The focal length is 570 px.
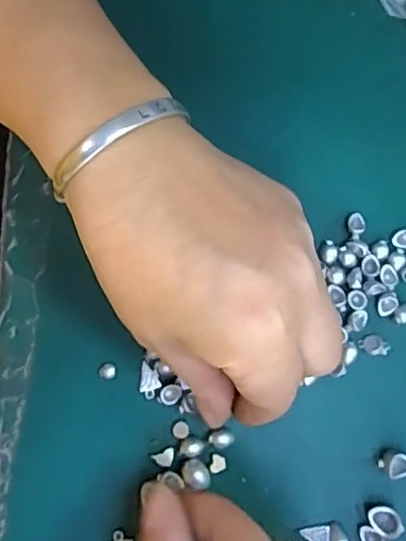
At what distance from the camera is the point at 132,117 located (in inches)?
7.12

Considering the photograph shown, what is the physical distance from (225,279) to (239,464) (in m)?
0.10

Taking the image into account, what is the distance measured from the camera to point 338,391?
0.25 metres

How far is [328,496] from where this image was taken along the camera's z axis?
0.822 feet

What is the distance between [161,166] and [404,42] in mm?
152

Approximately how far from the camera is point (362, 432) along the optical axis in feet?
0.83

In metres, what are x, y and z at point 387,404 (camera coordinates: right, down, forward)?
(0.076, 0.052, 0.252)

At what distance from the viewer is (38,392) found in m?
0.25

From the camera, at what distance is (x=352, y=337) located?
24.9cm

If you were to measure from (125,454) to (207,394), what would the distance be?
4.8cm

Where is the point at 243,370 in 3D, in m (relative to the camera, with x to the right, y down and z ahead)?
(0.012, 0.028, 0.185)

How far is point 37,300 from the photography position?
0.25 metres

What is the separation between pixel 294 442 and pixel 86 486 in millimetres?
84

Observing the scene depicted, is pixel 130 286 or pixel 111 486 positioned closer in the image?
pixel 130 286

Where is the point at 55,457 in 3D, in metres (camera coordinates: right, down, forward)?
(-0.059, 0.071, 0.249)

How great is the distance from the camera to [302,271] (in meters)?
0.19

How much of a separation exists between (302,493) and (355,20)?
0.681 feet

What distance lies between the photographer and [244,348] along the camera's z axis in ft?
0.59

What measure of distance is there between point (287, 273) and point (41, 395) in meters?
0.12

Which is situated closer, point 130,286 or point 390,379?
point 130,286
